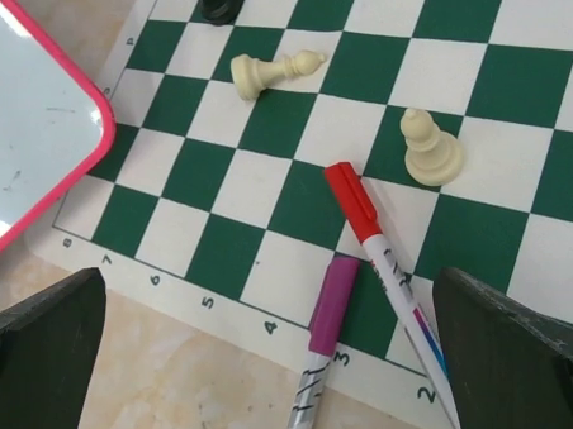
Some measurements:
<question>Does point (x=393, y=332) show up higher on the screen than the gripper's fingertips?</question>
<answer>No.</answer>
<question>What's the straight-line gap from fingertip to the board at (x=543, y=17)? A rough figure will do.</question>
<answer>18 cm away.</answer>
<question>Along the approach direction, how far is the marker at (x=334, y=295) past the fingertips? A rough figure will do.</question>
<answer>Around 4 cm to go.</answer>
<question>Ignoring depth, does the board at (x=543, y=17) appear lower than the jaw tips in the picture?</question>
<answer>No.</answer>
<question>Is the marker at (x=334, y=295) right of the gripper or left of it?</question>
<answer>My answer: right.</answer>
